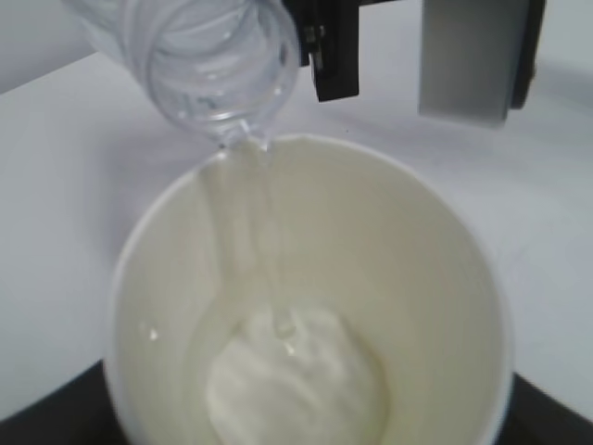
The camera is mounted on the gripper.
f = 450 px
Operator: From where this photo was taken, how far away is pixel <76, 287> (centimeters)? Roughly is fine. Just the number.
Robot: 21
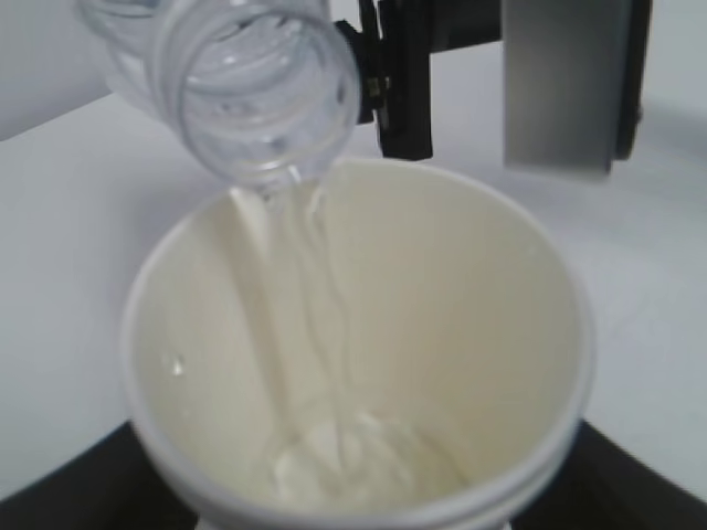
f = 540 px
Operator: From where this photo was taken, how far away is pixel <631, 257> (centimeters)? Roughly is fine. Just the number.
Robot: 26
